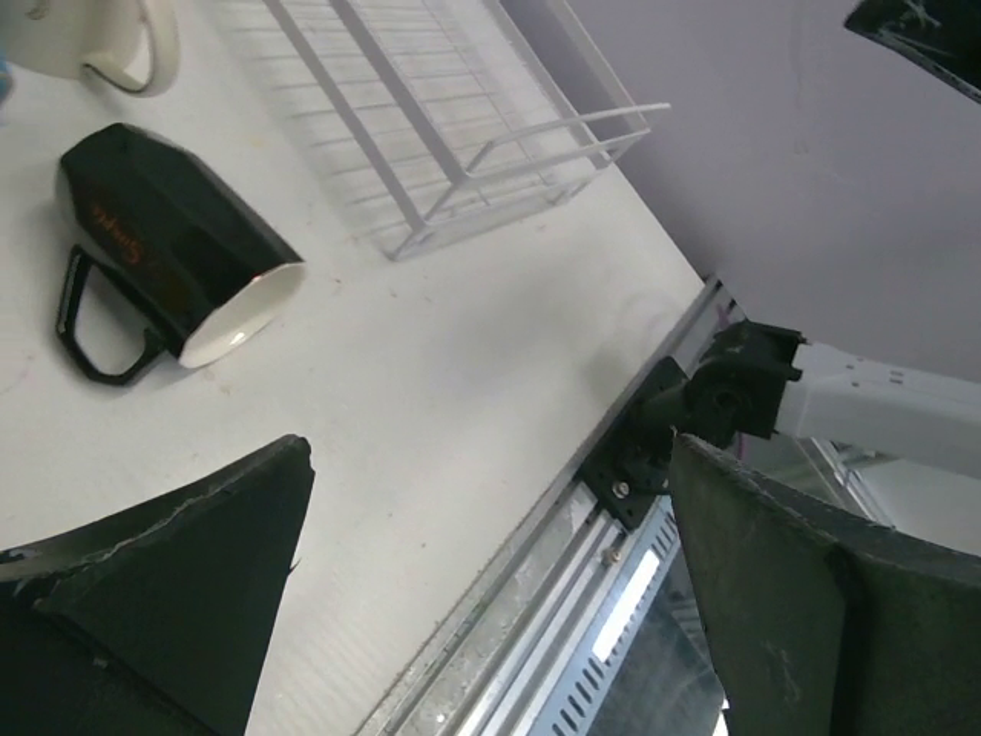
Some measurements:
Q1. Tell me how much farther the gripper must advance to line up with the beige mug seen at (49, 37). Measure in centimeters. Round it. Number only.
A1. 27

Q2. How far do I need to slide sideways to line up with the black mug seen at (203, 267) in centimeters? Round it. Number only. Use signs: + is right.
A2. -14

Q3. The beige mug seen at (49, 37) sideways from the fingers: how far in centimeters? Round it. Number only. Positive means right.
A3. -25

